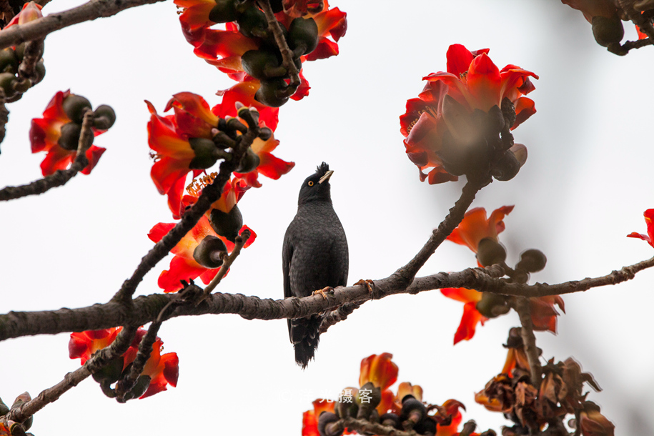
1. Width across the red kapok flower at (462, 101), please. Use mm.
139mm.
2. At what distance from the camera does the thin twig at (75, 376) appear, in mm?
736mm.
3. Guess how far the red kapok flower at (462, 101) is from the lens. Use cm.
78.6cm.
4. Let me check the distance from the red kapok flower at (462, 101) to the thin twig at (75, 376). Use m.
0.499m.
